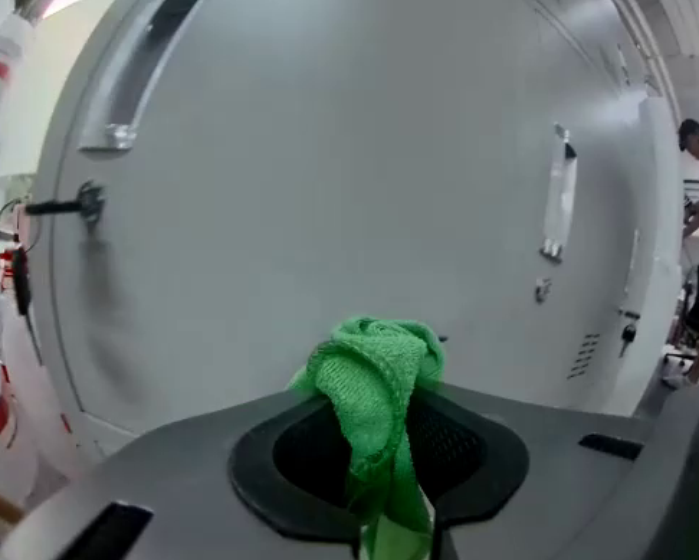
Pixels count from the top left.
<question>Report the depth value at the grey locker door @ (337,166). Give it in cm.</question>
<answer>It's roughly 9.6 cm from the lens.</answer>
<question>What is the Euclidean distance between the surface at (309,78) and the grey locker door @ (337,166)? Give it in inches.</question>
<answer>About 2.1 in apart.</answer>
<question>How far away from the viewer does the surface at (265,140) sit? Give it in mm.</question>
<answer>88 mm from the camera.</answer>
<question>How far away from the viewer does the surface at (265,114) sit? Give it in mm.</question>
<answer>About 86 mm from the camera.</answer>
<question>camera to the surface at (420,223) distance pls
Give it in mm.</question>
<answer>The camera is 107 mm from the surface at (420,223).</answer>
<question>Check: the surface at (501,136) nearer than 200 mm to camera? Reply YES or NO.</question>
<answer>YES.</answer>
